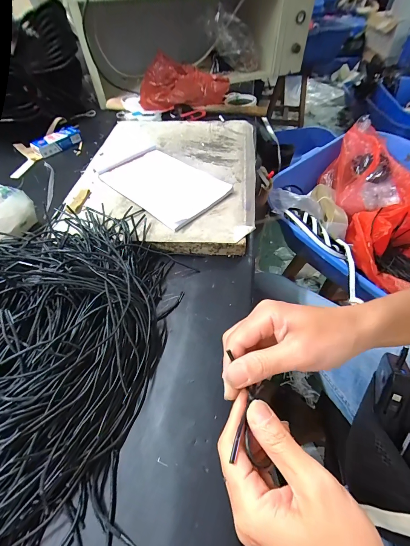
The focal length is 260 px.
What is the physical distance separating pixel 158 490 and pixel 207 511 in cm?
4.3

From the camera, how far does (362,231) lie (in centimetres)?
55.4

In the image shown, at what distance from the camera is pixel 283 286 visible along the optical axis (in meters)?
0.502

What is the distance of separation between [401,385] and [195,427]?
22.5 centimetres

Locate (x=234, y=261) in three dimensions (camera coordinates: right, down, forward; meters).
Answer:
(0.042, -0.016, 0.370)

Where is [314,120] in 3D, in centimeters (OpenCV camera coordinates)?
(89.7, -125.6, 215.3)

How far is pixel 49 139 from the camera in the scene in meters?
0.590

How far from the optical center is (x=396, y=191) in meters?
0.673

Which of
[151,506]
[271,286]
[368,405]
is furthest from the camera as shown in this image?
[271,286]

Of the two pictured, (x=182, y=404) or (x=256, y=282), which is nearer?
(x=182, y=404)

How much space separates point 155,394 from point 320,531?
0.555 ft

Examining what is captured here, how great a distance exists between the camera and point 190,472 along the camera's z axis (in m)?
0.221

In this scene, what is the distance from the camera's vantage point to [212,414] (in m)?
0.248

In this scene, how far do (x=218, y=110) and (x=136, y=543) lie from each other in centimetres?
78.6

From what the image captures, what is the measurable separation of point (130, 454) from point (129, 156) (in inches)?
19.03

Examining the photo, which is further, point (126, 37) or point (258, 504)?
point (126, 37)

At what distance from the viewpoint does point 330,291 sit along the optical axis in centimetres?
82.1

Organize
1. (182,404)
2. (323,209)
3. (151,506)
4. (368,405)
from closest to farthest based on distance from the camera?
(151,506) → (182,404) → (368,405) → (323,209)

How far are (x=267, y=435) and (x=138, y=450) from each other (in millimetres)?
131

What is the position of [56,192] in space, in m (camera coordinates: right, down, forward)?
(-0.283, -0.153, 0.500)

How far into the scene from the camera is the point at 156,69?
786 mm

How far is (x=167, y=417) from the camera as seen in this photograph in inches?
9.73

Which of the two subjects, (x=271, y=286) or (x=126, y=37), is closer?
(x=271, y=286)
